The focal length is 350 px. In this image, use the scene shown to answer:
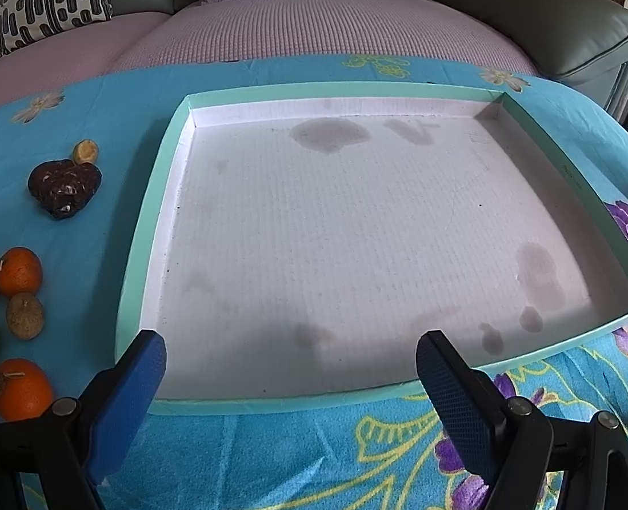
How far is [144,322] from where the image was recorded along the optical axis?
143 mm

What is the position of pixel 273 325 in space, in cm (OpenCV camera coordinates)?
(-1.9, 3.3, 16.3)

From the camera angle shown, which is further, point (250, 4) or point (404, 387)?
point (250, 4)

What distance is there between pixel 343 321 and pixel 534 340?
0.106 m

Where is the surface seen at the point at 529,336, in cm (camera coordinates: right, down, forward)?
(11.6, 4.5, 15.9)

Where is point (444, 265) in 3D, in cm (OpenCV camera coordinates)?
(7.3, 0.6, 18.6)

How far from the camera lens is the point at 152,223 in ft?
0.554

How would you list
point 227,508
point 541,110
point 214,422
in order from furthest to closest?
point 541,110 → point 214,422 → point 227,508

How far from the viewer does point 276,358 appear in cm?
15.3

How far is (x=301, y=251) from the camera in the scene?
0.623 feet

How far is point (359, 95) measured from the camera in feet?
0.873

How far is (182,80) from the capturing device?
0.330 m

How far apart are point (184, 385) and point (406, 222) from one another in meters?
0.151

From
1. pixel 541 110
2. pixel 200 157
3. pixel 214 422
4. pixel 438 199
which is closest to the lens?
pixel 214 422

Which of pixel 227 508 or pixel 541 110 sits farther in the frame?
pixel 541 110

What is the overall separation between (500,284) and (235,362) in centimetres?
14.7

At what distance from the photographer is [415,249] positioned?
192 millimetres

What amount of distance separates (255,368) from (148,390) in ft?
0.206

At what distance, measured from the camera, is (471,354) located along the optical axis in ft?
0.506

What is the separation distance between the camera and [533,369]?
14.9 cm

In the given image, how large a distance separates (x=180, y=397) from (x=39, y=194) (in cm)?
19.0

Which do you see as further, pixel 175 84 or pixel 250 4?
pixel 250 4

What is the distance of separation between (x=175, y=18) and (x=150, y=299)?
0.669m
